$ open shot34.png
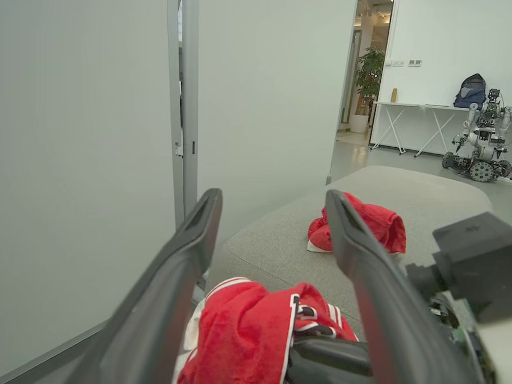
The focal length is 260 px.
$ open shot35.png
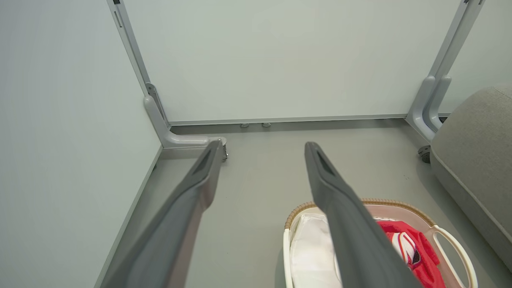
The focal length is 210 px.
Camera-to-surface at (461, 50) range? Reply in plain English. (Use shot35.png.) About 62.2 cm from the camera.
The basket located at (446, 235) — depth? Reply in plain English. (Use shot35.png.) 35.2 cm from the camera.
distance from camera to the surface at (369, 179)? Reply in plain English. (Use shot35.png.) Close to 64.6 cm.
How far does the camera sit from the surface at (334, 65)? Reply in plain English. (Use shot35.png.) That's 64.5 cm.
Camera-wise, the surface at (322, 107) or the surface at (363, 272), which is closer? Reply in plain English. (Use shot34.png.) The surface at (363, 272) is nearer the lens.
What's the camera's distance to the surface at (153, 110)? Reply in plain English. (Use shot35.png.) Its depth is about 58.9 cm.
